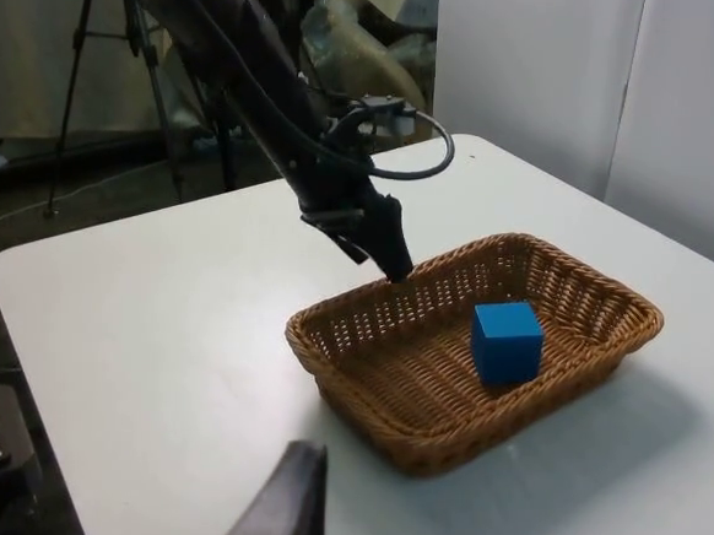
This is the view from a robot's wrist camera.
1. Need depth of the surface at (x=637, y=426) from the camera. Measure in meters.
It's roughly 0.631 m from the lens.
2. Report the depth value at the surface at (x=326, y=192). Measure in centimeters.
The camera is 57.4 cm from the surface at (x=326, y=192).
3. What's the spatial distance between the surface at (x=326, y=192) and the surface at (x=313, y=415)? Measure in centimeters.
Somewhere around 19.7 cm.
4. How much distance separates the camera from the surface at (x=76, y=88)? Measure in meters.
I'd say 2.595 m.
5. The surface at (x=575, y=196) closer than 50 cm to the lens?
No.
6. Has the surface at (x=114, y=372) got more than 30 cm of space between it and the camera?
Yes.
